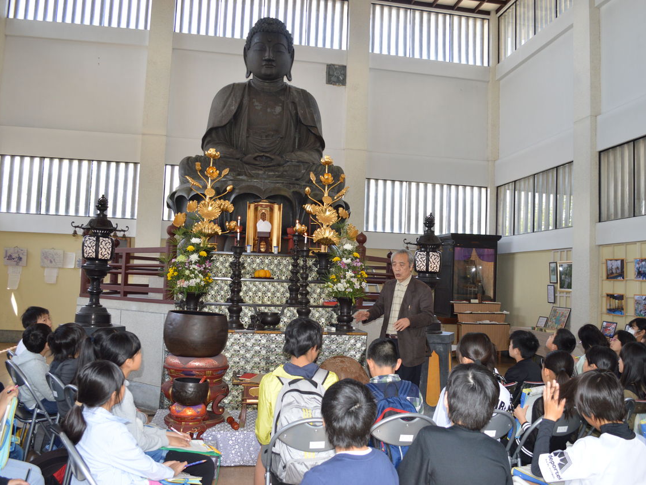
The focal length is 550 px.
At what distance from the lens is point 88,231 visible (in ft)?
21.1

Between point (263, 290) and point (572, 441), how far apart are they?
432 centimetres

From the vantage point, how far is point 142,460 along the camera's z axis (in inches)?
77.5

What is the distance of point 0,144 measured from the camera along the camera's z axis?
37.1 ft

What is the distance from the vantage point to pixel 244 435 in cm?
369

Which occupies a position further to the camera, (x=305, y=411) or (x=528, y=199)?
(x=528, y=199)

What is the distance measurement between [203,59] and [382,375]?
10939mm

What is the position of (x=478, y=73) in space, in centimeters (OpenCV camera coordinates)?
(368, -401, 1303)

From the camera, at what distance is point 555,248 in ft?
33.7

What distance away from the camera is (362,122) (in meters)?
12.2

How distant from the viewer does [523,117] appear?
11.9 m

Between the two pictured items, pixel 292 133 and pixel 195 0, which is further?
pixel 195 0

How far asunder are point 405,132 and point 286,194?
5816 mm

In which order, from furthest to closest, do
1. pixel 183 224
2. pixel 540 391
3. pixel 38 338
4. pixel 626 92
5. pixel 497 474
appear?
pixel 626 92, pixel 183 224, pixel 38 338, pixel 540 391, pixel 497 474

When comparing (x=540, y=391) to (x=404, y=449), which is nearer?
(x=404, y=449)

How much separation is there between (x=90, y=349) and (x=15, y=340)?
952 cm

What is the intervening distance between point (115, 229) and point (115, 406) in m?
4.53

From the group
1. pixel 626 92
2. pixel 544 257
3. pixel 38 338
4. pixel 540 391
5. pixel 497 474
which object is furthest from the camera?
pixel 544 257

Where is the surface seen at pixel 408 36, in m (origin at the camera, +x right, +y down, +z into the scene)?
(2.00, -4.82, 12.96)

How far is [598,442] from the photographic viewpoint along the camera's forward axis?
73.0 inches

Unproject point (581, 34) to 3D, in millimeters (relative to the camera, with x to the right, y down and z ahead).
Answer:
(4553, -3665, 9648)

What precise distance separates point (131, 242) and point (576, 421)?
10483mm

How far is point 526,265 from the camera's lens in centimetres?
1146
